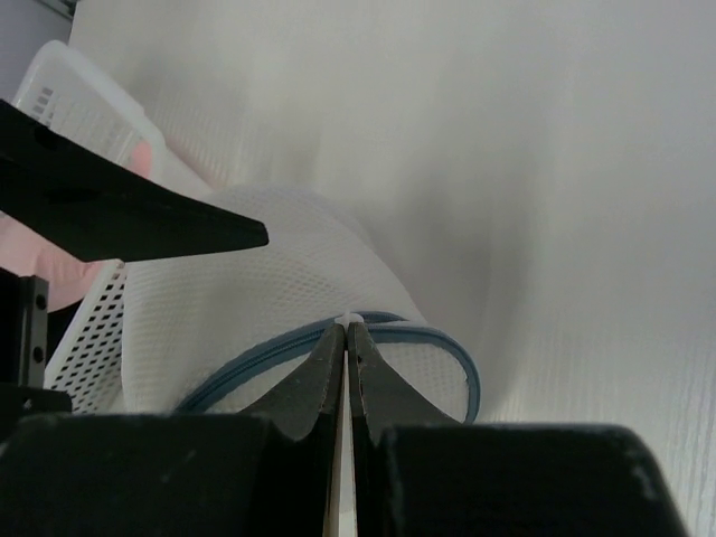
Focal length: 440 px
Q1. how far apart point (308, 26) and point (665, 78)
A: 14.7 cm B: 29.1 cm
A1. B

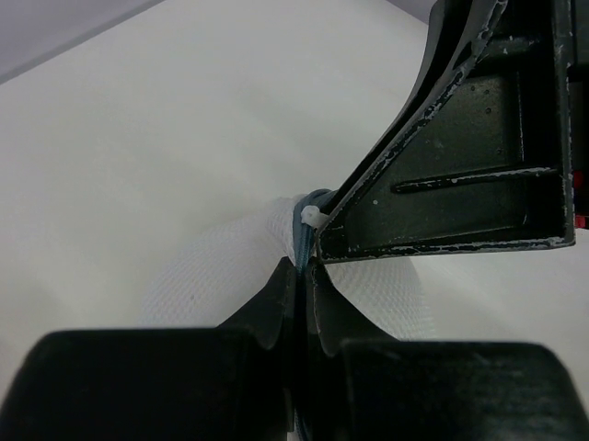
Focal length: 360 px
Q2. how far apart point (508, 168) and point (55, 261)
A: 17.6 cm B: 37.0 cm
A2. B

